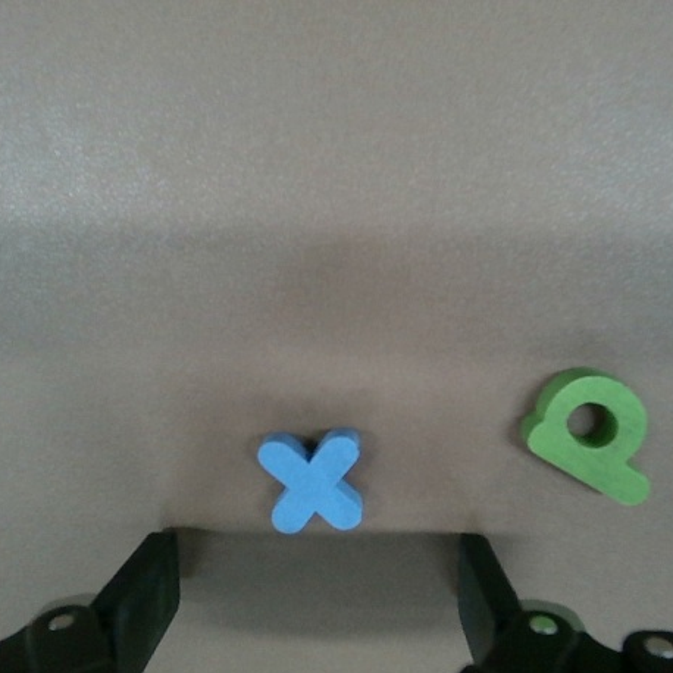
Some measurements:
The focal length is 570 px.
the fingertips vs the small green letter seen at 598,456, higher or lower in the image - lower
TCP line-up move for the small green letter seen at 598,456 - right by 67 millimetres / up by 42 millimetres
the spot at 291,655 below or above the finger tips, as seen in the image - below
